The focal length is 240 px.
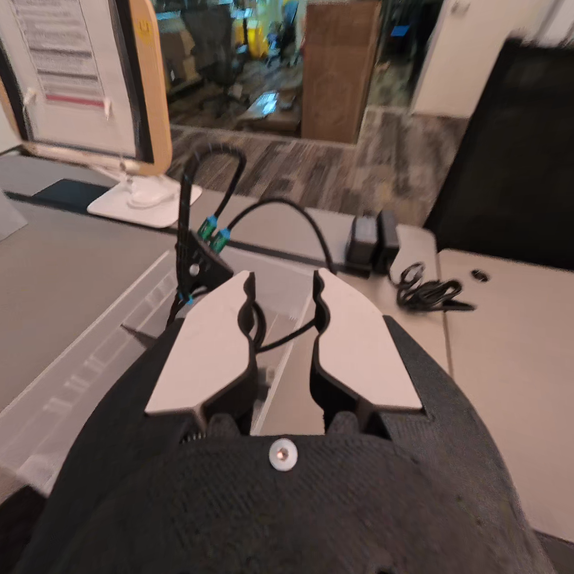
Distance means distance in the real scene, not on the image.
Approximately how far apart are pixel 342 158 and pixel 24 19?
2340 mm

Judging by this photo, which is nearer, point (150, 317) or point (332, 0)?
point (150, 317)

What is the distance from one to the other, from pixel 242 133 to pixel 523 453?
318.4 cm

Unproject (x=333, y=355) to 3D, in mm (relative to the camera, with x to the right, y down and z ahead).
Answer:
(15, 22, 78)

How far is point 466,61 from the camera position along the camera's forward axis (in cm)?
268.3

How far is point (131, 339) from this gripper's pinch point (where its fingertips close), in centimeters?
26.9

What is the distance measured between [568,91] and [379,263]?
494 mm

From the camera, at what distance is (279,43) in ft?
15.578

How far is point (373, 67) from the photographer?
2.323m

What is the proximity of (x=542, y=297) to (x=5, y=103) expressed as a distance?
104.2 centimetres

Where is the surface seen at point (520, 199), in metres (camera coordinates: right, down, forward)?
(0.545, -0.204, 0.563)

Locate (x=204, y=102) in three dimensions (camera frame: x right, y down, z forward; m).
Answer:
(-1.105, -2.477, 3.231)

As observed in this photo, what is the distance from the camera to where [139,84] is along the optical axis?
1.166 ft

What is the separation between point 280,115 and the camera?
2628 mm

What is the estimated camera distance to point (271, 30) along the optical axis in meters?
4.545

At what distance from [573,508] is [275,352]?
0.377 m

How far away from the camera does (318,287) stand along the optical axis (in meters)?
0.123

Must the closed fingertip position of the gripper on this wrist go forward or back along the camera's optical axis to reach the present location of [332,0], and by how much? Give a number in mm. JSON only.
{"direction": "forward", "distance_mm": 1642}

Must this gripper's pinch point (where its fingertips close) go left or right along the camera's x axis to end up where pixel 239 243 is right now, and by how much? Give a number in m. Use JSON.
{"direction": "left", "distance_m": 0.098}

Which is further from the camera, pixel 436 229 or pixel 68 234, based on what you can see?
pixel 436 229

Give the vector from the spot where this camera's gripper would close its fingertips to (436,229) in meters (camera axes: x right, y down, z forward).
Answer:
(0.394, -0.145, 0.487)

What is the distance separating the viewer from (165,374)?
0.072 metres

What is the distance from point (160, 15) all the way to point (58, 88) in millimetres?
3909

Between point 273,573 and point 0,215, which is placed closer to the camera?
point 273,573

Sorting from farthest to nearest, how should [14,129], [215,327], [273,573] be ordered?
[14,129], [215,327], [273,573]

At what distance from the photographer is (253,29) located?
4203mm

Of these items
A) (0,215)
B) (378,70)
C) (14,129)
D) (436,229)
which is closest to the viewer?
(14,129)
